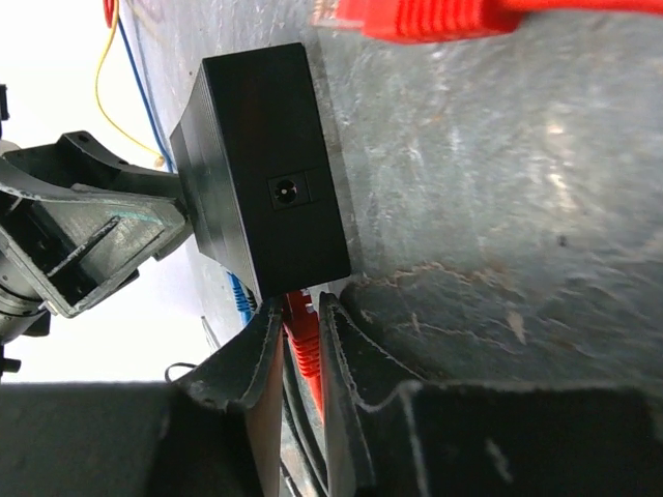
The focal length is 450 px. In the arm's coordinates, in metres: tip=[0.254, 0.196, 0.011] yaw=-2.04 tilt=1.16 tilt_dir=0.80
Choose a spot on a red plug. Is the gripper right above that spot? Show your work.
Red plug: pixel (402, 21)
Spot straight below the gripper: (304, 301)
Gap right in the image: about 0.039 m
Gap up in the image: about 0.088 m
Image right, in the arm's axes = (cos(yaw), sin(yaw)) = (cos(-2.04), sin(-2.04)) = (-0.452, -0.892)
Image up, in the arm's axes = (-sin(yaw), cos(yaw)) = (0.892, -0.452)
Move = gap right * image right + gap up * image up = 0.039 * (-0.452, -0.892) + 0.088 * (0.892, -0.452) = (0.061, -0.075) m
Goal = tip + move = (0.254, 0.196) + (0.061, -0.075) = (0.315, 0.121) m
Distance to move = sqrt(0.061^2 + (-0.075)^2) = 0.097 m
Lined up (within 0.02 m)? 0.097 >= 0.02, so no
